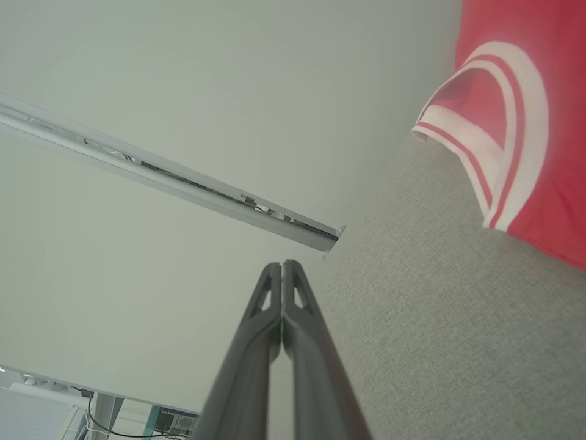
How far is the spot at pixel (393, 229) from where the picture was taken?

29.3 centimetres.

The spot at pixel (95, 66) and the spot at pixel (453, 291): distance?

67.0 centimetres.

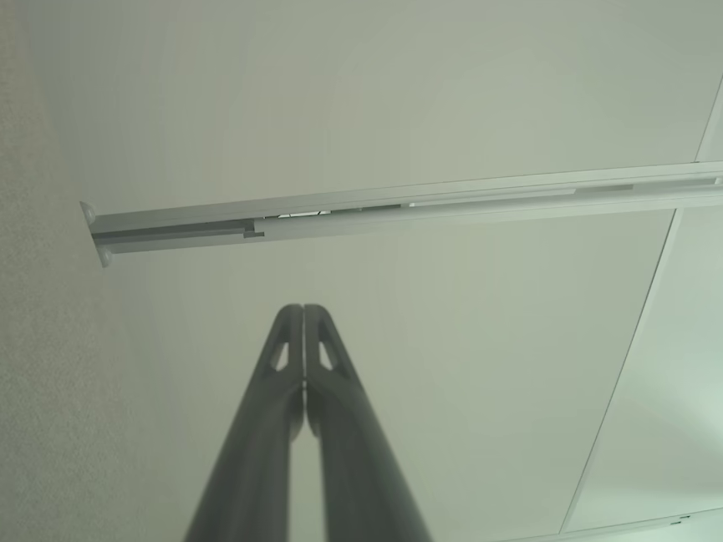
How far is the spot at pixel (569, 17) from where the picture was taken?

53.7 centimetres.

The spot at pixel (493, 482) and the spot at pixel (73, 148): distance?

109.7 centimetres.

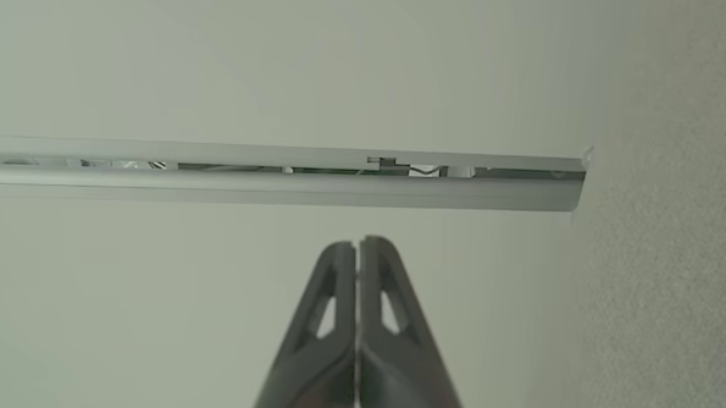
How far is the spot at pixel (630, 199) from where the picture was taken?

32.7 centimetres.

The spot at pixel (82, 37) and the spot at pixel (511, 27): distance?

44.8 centimetres.

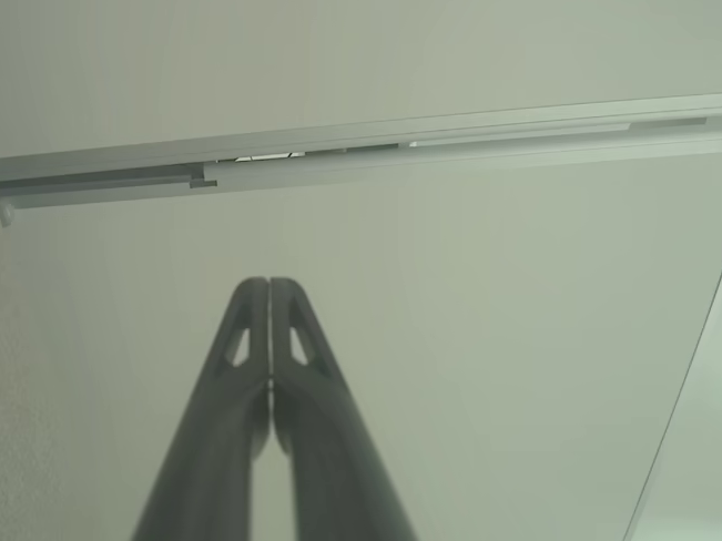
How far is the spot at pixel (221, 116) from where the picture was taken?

58.6 centimetres.

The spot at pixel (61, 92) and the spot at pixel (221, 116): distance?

17.6 centimetres.

